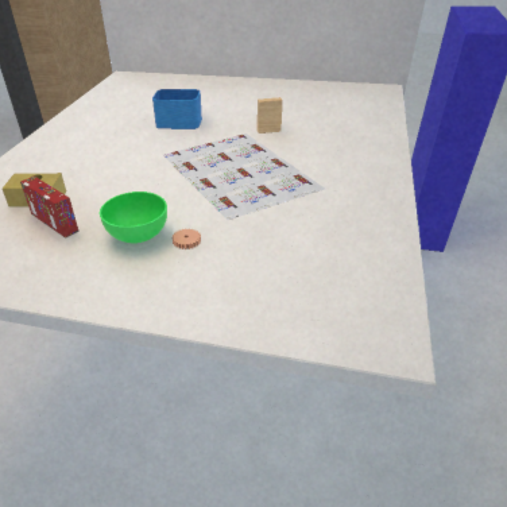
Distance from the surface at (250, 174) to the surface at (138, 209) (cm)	25.2
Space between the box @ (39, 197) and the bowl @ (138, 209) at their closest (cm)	4.9
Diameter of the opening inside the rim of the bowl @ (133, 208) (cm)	10.2
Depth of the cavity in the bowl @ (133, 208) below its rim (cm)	4.8
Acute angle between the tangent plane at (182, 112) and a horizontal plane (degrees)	90
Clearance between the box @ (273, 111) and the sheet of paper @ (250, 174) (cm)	2.3
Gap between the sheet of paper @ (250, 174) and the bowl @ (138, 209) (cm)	10.2
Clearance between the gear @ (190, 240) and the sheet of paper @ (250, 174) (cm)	6.5
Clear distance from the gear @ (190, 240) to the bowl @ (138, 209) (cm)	1.9
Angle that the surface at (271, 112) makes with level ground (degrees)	90
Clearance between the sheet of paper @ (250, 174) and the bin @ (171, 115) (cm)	8.6
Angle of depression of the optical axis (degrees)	37
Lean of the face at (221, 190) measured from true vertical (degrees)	90
